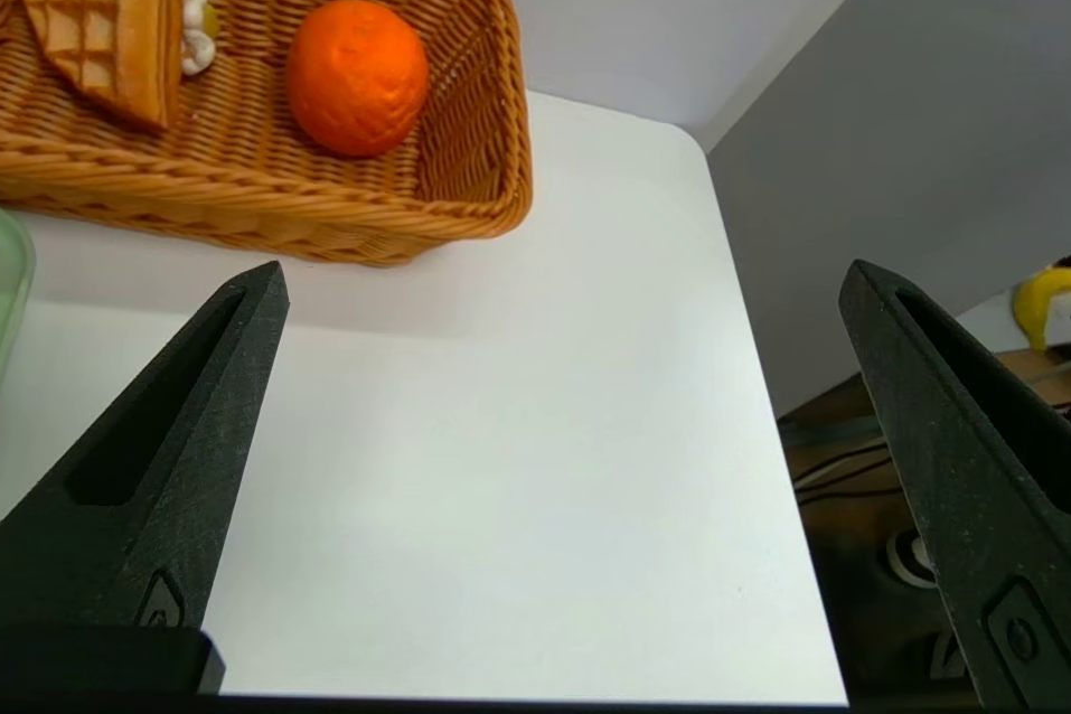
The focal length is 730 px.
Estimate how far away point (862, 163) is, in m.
0.647
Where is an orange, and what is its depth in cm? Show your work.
Pixel: (355, 52)
Edges: (287, 77), (428, 77)
Apparent size = 428 - 287 = 141 px
Physical size ≈ 7.1 cm
Distance from the camera = focal length · physical size / apparent size = 730 · 7.1 / 141 = 36.8 cm
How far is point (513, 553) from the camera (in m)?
0.342
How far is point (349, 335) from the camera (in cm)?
36.9
